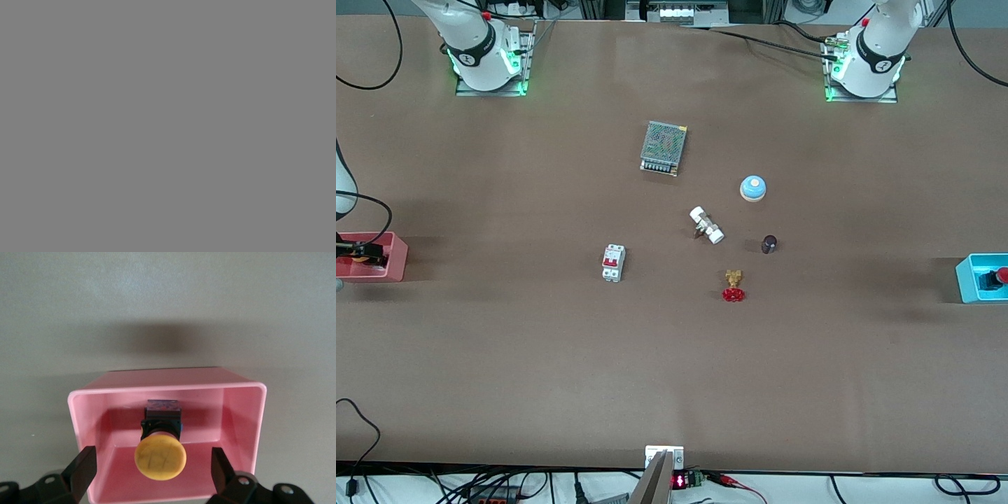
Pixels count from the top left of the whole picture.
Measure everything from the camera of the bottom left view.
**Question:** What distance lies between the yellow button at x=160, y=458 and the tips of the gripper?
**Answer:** Distance is 0.017 metres.

